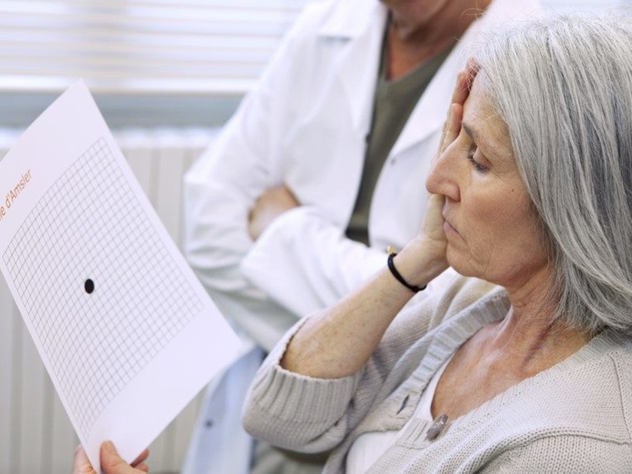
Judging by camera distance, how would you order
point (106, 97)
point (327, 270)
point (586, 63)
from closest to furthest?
point (586, 63)
point (327, 270)
point (106, 97)

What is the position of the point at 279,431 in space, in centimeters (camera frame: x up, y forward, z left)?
(-24, 111, 4)

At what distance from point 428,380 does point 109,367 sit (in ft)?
1.18

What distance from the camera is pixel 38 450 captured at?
7.73 ft

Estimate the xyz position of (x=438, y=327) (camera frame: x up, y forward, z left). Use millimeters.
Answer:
(-109, 1087, -148)

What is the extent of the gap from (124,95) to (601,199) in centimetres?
174

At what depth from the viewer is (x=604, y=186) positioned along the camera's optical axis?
0.79 metres

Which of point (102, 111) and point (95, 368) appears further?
point (102, 111)

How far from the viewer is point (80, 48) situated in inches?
86.9

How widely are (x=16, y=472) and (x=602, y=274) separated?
6.43ft

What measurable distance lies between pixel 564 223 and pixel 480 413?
8.6 inches

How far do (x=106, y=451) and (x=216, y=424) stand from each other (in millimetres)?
622

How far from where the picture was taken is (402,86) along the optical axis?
1.51 metres

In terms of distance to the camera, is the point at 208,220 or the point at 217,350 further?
the point at 208,220

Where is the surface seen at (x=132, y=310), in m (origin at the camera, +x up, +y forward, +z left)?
(-0.07, 0.92, 0.19)

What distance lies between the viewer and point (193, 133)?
2312 millimetres

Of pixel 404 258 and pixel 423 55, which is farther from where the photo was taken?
pixel 423 55

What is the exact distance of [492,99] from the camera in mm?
832

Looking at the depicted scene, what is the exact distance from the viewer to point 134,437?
0.94 m

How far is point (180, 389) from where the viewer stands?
3.04 ft

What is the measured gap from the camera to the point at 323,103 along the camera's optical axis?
5.07 feet

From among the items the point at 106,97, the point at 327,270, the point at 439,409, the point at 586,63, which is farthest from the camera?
the point at 106,97

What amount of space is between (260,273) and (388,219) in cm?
22
